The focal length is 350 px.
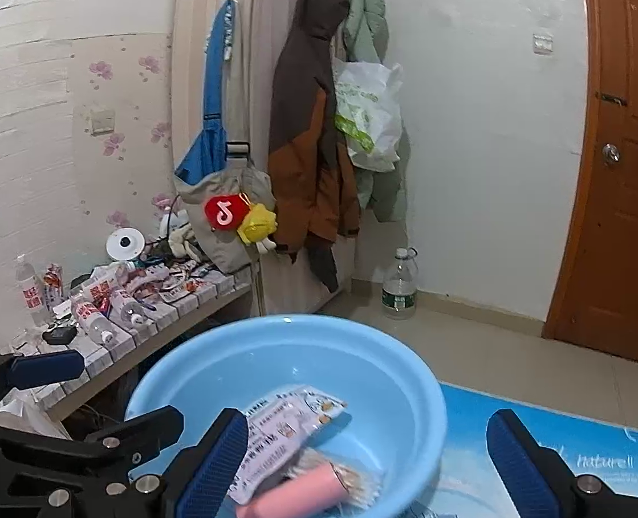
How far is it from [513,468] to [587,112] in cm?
142.8

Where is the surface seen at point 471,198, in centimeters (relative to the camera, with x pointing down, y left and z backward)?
(-27.0, -61.9, -132.6)

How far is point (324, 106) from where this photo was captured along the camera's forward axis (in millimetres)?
886

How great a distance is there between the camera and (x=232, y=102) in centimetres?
88.6

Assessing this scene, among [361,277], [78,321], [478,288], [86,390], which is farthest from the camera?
[361,277]

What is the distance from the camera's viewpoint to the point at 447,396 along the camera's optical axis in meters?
0.35

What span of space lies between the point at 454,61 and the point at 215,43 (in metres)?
0.90

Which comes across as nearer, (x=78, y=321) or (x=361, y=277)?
(x=78, y=321)

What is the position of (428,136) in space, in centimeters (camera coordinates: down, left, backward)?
(-52.4, -43.5, -133.7)

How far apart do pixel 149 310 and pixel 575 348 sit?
1647 millimetres

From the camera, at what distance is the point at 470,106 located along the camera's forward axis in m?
1.20

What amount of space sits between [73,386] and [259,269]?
660 millimetres

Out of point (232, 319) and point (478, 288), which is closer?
point (232, 319)

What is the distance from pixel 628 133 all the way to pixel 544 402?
1093 millimetres

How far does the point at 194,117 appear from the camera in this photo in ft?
3.22

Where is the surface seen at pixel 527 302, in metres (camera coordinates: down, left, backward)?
(0.167, -0.910, -1.323)

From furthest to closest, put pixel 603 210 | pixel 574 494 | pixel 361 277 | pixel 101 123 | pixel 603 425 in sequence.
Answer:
pixel 361 277
pixel 603 210
pixel 101 123
pixel 603 425
pixel 574 494

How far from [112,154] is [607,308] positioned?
77.73 inches

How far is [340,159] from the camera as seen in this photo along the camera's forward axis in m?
1.00

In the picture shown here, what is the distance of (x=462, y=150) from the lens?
1284 millimetres

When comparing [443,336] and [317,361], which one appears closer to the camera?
[317,361]

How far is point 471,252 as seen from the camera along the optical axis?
1403 mm

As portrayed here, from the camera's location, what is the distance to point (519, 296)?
4.383 ft
